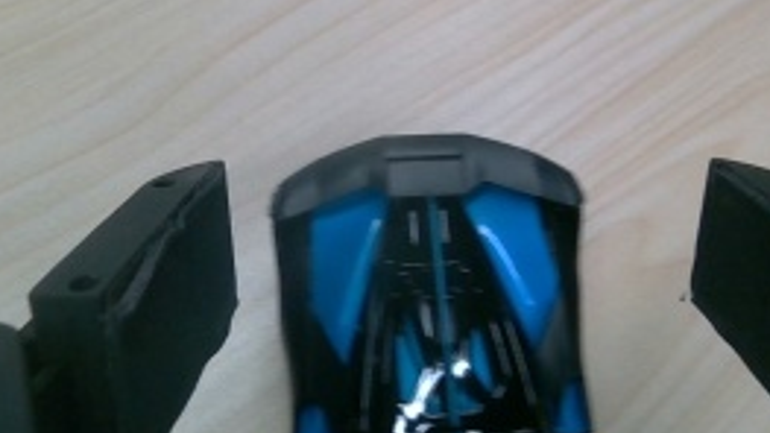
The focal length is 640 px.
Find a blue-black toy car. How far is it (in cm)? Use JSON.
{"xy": [425, 220], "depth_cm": 13.8}
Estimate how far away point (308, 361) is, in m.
0.13
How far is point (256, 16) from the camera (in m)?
0.19
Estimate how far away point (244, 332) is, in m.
0.16
